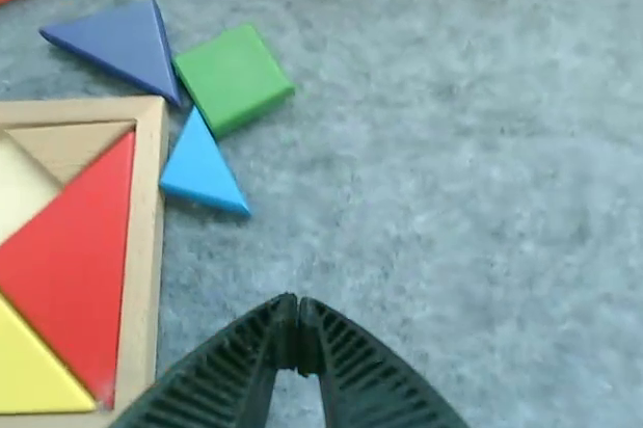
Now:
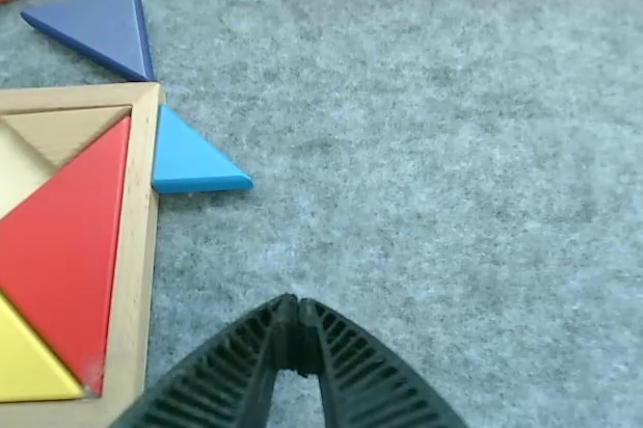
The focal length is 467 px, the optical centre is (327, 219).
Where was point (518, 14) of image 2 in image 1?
[525, 26]
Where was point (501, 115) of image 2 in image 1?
[502, 133]
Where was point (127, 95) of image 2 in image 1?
[131, 109]
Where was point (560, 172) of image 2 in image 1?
[558, 194]
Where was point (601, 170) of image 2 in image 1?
[599, 192]
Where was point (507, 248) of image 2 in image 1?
[503, 270]
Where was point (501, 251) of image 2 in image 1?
[496, 273]
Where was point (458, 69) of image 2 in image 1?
[462, 84]
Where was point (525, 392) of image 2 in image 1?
[513, 407]
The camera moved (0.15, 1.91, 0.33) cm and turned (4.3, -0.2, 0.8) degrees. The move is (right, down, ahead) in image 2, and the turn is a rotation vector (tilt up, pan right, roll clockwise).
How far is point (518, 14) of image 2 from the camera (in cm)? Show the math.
Match in image 1: (525, 26)
Lens distortion: small
Corrected for the turn = (525, 26) rotated by (-4.3, 0.2, -0.8) degrees = (519, 63)
Disparity in y = 63 - 14 = 49 px
Pixels from centre = 63 - 219 = -156 px
Depth = (focal length · move down - pixels from centre · move ahead) / disparity = (467 · 1.91 - (-156) · 0.33) / 49 = (891.97 - (-51.48)) / 49 = 943.45 / 49 = 19.3 cm
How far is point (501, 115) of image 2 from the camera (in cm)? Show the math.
Match in image 1: (502, 133)
Lens distortion: small
Corrected for the turn = (502, 133) rotated by (-4.3, 0.2, -0.8) degrees = (501, 166)
Disparity in y = 166 - 115 = 51 px
Pixels from centre = 166 - 219 = -53 px
Depth = (focal length · move down - pixels from centre · move ahead) / disparity = (467 · 1.91 - (-53) · 0.33) / 51 = (891.97 - (-17.49)) / 51 = 909.46 / 51 = 17.8 cm
